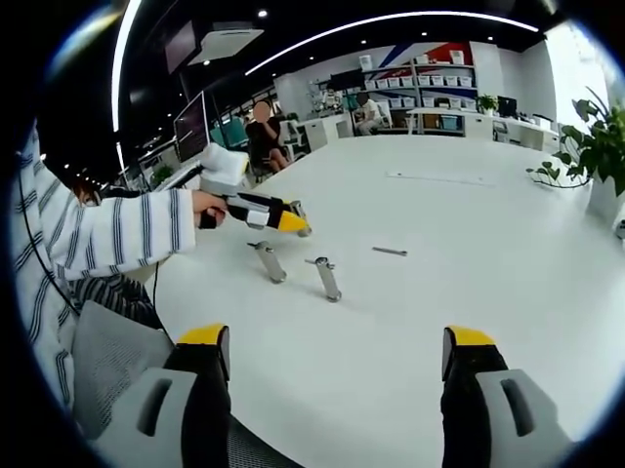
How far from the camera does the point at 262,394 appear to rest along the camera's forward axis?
0.518ft

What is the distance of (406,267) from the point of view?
0.837ft

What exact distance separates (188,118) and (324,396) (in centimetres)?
91.6

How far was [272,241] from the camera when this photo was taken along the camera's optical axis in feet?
1.249

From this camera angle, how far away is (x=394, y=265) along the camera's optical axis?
26.4cm

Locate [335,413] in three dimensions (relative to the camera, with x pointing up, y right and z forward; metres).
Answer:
(-0.156, 0.008, 0.133)

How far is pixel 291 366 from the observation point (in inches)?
7.16

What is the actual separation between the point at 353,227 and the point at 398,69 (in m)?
5.573

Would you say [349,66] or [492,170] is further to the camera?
[349,66]

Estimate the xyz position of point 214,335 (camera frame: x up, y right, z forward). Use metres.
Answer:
(-0.069, -0.078, 0.117)

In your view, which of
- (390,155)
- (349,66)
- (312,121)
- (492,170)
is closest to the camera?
(492,170)

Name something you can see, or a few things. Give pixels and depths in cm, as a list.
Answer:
- loose cotter pin (390, 252): 28.6 cm

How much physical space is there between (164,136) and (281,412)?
6.305 metres

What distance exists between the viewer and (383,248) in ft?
0.971

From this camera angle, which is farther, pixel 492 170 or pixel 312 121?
pixel 312 121

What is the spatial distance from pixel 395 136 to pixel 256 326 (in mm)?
1037

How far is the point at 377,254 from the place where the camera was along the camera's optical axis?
28.8cm

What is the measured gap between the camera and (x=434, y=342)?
165mm
